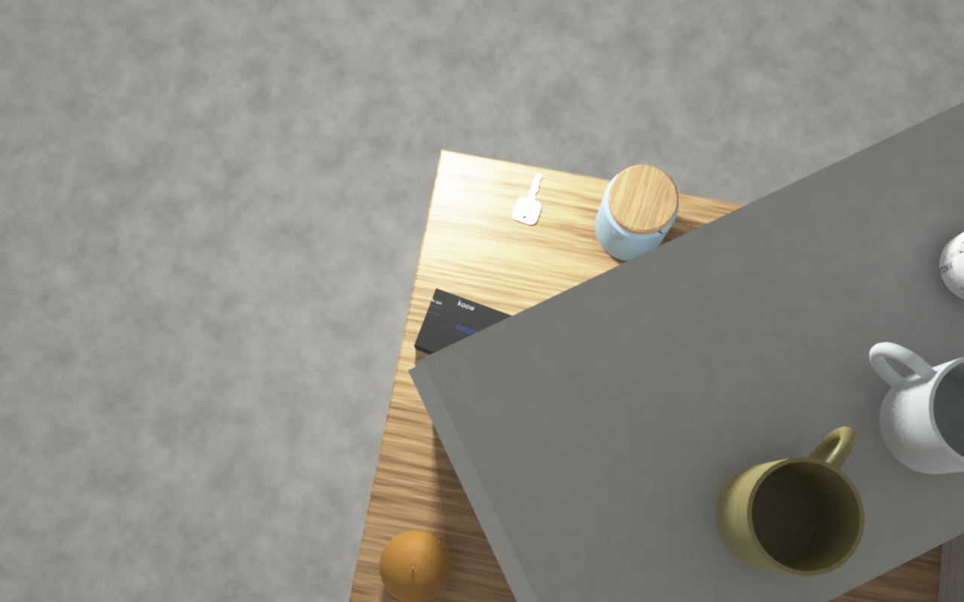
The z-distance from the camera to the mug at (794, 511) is 0.86 metres.
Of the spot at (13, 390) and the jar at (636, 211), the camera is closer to the jar at (636, 211).
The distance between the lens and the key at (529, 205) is 1.33 metres.
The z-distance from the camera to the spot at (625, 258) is 1.31 metres.
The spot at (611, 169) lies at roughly 2.21 metres from the camera.
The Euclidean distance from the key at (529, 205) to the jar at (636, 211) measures 0.17 metres.
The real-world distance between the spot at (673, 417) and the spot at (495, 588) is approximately 0.46 metres.
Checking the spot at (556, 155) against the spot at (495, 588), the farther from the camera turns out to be the spot at (556, 155).
